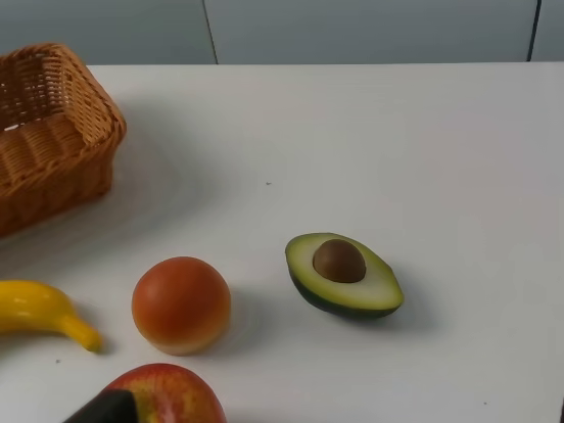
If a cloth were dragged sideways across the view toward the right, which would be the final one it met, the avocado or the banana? the avocado
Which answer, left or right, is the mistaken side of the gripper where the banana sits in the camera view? right
